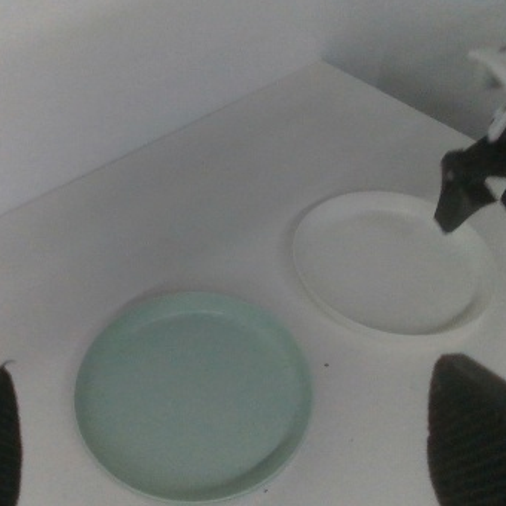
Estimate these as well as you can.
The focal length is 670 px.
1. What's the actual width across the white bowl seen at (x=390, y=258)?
7.3 inches.
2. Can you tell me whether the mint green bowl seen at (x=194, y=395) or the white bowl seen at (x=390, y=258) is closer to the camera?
The mint green bowl.
